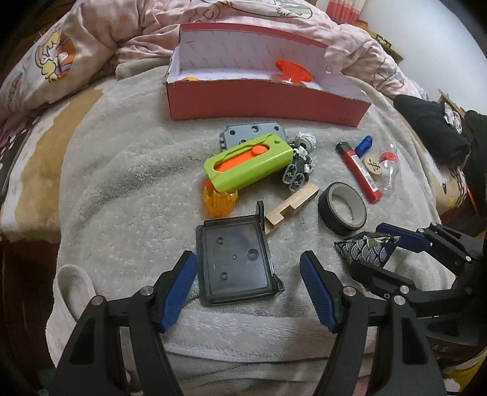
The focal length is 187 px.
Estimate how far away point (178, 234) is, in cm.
12.9
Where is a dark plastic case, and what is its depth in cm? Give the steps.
Position in the image: (235, 261)
Endpoints: (197, 266), (268, 247)
Size in pixels = sqrt((268 - 197)**2 + (266 - 247)**2) = 73 px
Real size ~ 4.8 cm
Depth = focal length * real size / size in pixels = 187 * 4.8 / 73 = 12.3 cm
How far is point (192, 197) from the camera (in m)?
0.144
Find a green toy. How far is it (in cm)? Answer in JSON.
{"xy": [248, 162], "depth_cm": 13.8}
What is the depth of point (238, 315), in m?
0.098
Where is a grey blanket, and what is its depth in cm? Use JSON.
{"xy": [127, 189], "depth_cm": 13.4}
